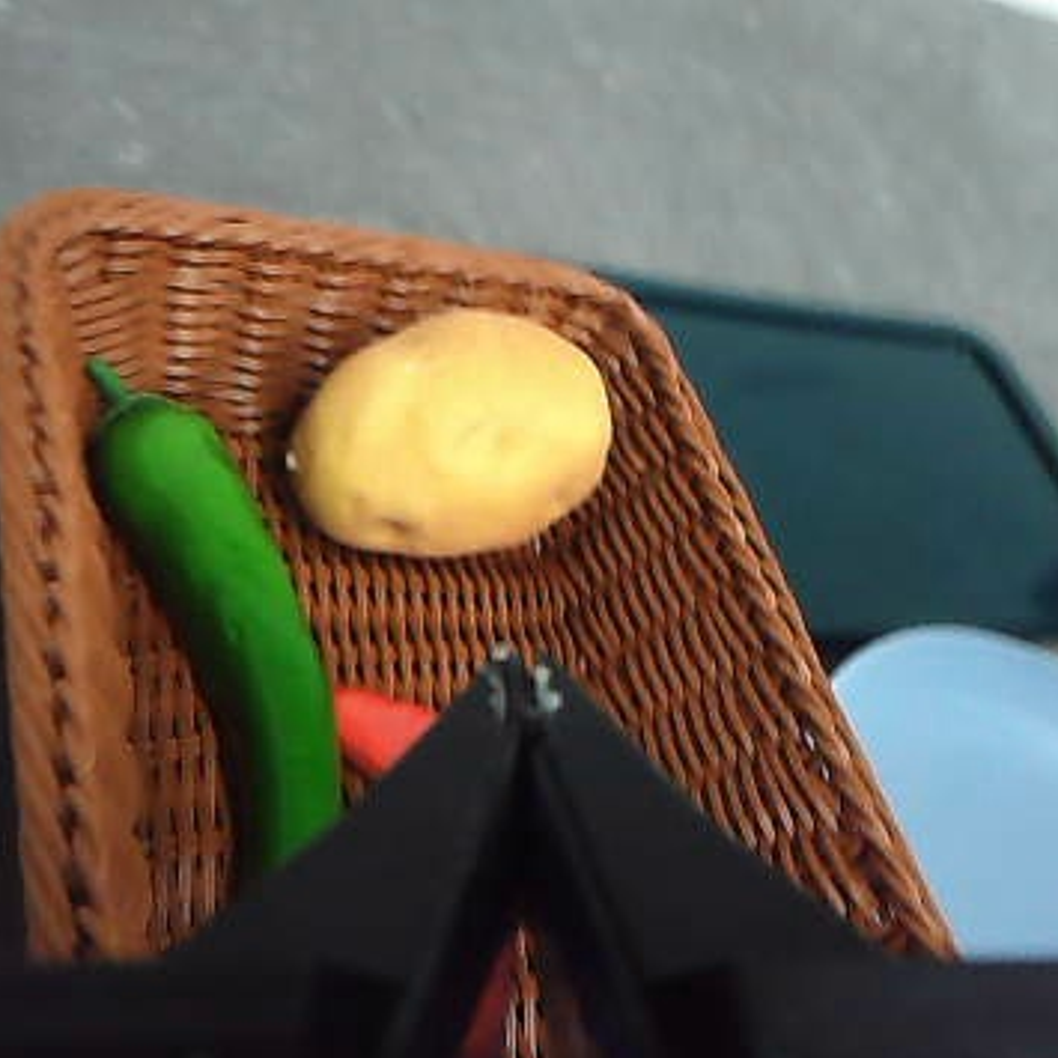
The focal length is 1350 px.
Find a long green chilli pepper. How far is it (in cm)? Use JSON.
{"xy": [219, 594], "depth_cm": 30.7}
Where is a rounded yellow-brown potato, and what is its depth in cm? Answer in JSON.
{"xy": [448, 430], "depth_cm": 33.2}
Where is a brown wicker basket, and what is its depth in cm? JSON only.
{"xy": [55, 609], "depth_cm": 26.1}
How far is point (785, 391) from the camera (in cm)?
52.7
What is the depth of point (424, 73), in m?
0.56
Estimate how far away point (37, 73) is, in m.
0.45
